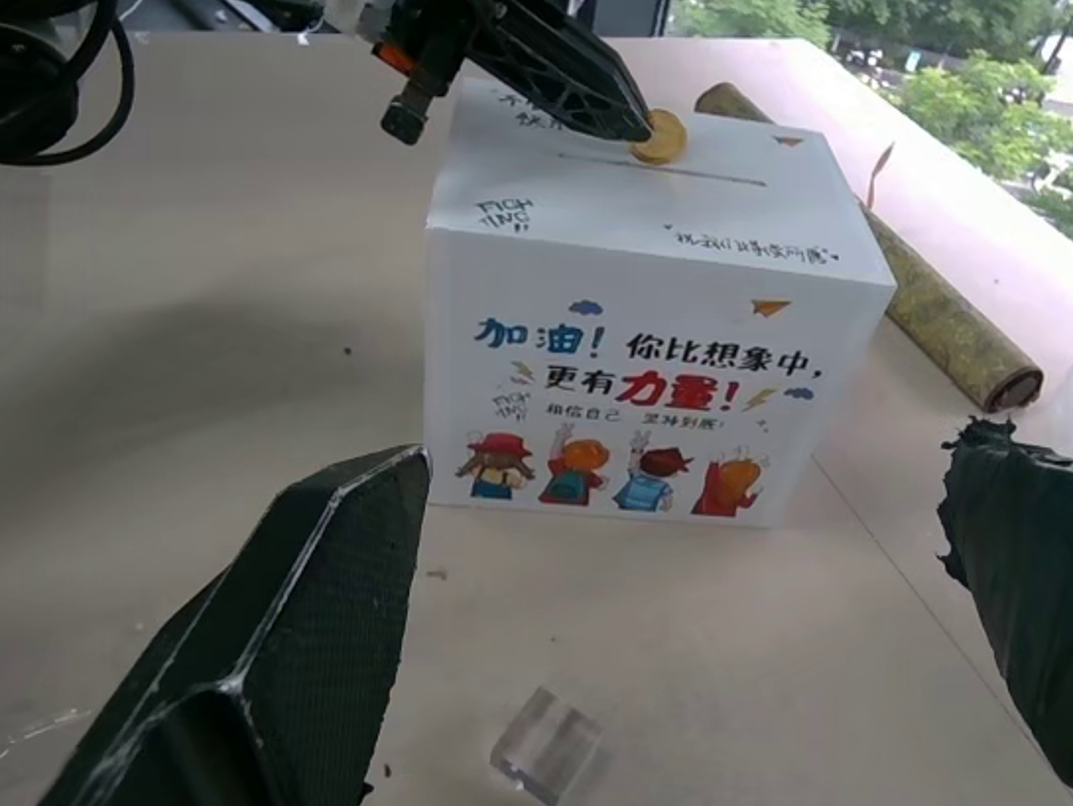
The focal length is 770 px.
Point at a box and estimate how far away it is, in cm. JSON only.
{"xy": [646, 334], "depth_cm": 30.2}
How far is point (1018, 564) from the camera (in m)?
0.084
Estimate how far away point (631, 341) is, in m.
0.305
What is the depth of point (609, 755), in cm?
29.0
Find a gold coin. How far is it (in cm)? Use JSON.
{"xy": [668, 142], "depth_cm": 32.5}
